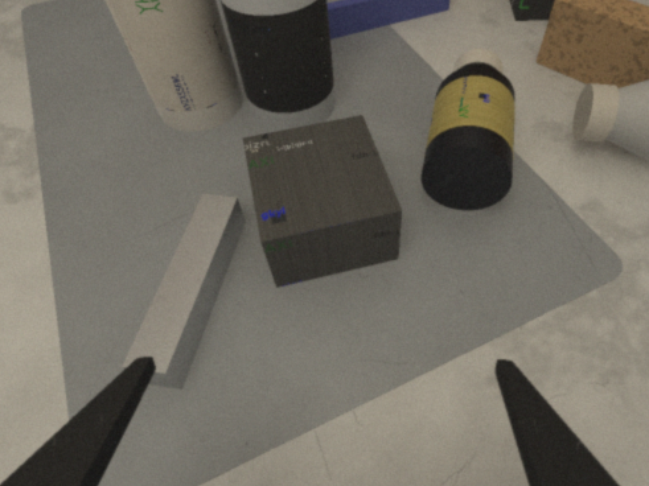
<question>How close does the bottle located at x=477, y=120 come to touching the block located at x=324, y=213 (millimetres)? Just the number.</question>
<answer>21</answer>
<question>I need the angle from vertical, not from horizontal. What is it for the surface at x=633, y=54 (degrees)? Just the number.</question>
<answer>0</answer>
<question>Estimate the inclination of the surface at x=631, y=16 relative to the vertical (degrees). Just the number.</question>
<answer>89</answer>
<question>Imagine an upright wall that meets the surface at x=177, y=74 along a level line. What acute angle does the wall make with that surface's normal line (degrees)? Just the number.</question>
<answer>90</answer>
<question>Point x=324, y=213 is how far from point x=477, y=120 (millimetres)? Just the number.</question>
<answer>88</answer>
